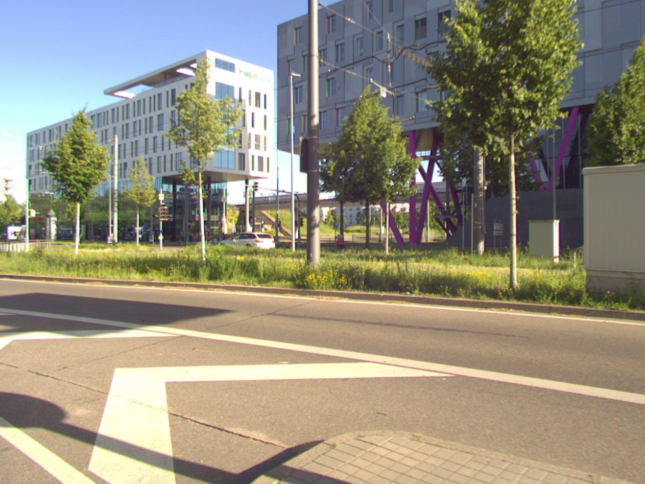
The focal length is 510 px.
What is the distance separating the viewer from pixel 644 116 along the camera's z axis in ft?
55.1

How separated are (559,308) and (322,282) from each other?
4.49m

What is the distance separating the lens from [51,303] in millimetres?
10253

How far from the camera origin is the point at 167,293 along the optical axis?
11.5 m

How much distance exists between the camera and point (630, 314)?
7.39 m

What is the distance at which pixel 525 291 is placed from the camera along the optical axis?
8896 millimetres

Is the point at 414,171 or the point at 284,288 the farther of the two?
the point at 414,171

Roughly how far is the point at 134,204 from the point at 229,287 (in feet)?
101

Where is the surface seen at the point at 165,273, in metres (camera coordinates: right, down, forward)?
(-4.28, 0.81, 13.96)

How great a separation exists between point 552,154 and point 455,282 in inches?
1617

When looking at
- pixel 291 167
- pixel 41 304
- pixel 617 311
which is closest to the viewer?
pixel 617 311

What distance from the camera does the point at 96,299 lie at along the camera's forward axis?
10.8 meters

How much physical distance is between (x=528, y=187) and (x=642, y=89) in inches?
775

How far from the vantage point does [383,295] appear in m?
9.52

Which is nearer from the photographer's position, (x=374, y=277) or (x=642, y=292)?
(x=642, y=292)

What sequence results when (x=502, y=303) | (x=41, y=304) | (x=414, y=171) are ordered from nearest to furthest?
(x=502, y=303) → (x=41, y=304) → (x=414, y=171)

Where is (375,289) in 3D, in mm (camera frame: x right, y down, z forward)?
(1046, 894, 10066)

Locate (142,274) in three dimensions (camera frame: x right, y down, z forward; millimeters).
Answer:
(-5052, 871, 14339)

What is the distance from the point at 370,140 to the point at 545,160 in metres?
17.0

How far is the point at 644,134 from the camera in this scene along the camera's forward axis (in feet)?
56.1

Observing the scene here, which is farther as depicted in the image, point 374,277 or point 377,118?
point 377,118

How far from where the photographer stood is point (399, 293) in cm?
960

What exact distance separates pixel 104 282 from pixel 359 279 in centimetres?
700
